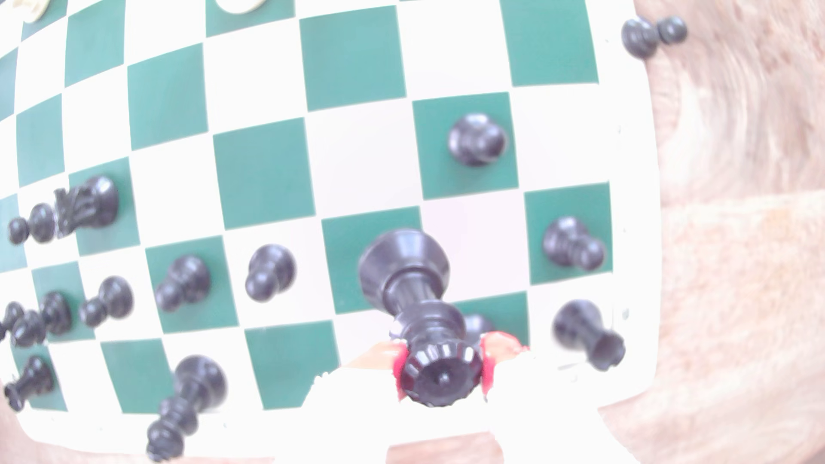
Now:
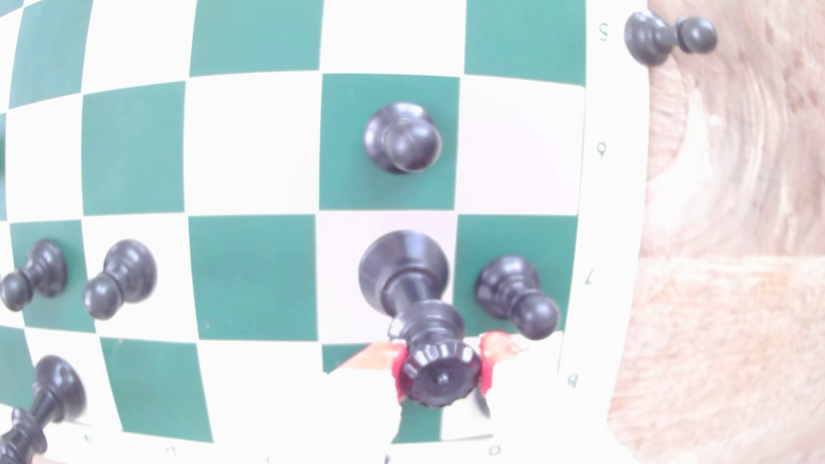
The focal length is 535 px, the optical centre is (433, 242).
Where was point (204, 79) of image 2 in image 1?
[318, 113]
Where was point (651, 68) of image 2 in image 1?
[646, 61]
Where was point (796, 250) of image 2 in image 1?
[793, 187]
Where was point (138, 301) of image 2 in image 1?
[282, 291]
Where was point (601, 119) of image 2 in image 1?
[614, 107]
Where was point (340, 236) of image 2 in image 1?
[442, 217]
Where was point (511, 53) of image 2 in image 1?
[542, 68]
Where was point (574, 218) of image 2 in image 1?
[606, 184]
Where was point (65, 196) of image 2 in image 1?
[206, 215]
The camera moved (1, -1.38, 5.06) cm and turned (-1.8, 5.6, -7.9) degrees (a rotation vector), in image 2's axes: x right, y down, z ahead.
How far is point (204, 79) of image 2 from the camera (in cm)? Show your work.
In image 1: (318, 113)
Lens distortion: too large to triangulate
Depth ≈ 12.1 cm
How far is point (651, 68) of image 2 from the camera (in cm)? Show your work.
In image 1: (646, 61)
Lens distortion: too large to triangulate
Depth ≈ 14.5 cm
